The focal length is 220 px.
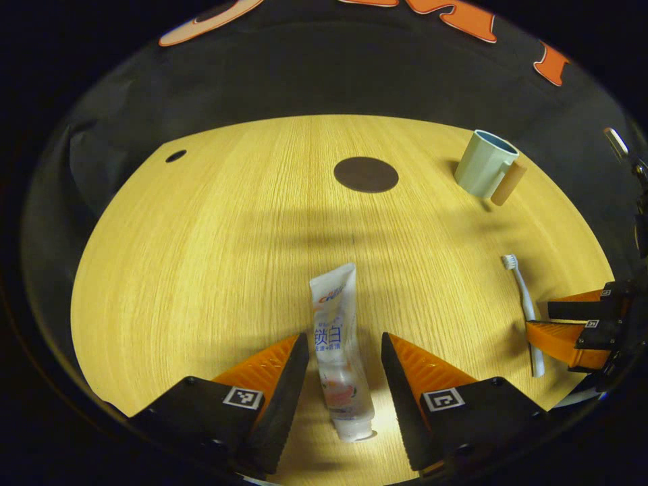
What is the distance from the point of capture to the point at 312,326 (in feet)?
0.533

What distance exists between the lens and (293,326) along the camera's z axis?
162 millimetres

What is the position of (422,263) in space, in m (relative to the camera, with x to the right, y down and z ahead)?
(0.096, 0.023, 0.194)

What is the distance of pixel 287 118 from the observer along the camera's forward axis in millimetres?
413

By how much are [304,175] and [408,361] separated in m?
0.260

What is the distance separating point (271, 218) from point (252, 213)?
0.026m

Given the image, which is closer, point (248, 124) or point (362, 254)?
point (362, 254)

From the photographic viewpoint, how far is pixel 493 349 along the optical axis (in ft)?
0.440

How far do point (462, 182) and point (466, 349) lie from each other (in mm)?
260

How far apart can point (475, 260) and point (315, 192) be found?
0.677 feet

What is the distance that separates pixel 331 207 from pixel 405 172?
0.447ft

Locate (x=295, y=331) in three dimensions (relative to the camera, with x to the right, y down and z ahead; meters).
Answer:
(-0.025, 0.080, 0.160)

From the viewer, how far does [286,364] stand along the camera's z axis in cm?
10.4

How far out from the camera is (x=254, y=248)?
0.207m

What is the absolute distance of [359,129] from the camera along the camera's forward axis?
36.7 cm

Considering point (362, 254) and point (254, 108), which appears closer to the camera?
point (362, 254)

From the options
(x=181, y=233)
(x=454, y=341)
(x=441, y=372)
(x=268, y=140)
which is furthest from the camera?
(x=268, y=140)

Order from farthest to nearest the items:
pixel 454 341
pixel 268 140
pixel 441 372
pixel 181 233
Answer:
pixel 268 140, pixel 181 233, pixel 454 341, pixel 441 372

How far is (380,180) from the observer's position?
0.872 feet

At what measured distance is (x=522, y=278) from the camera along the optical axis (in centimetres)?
17.0

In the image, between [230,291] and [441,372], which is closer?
[441,372]

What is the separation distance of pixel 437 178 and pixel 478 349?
265 mm

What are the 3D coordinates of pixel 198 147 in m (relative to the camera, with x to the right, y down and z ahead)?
(-0.268, -0.226, 0.357)
